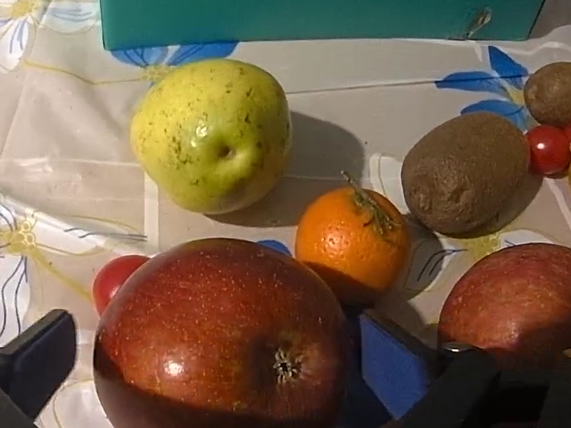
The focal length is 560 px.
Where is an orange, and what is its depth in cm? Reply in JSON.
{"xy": [350, 240], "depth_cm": 17.7}
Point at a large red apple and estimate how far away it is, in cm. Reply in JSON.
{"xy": [221, 351], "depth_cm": 11.2}
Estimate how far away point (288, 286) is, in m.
0.122
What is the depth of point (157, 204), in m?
0.226
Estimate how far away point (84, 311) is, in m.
0.193
